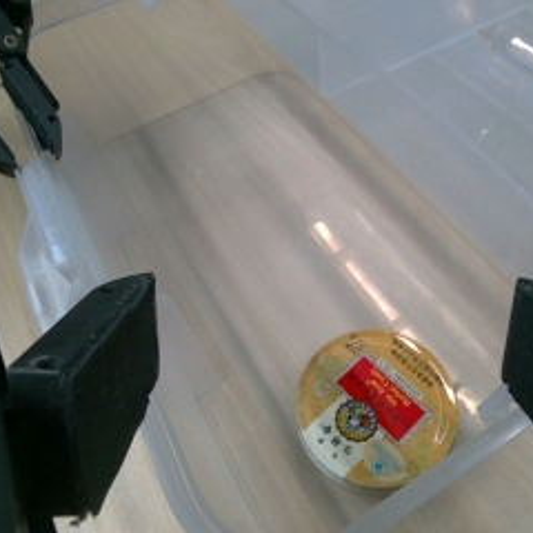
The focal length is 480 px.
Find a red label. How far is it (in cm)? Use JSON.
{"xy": [376, 407], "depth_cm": 20.5}
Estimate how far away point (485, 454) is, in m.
0.214
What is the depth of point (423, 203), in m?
0.299
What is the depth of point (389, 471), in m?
0.190
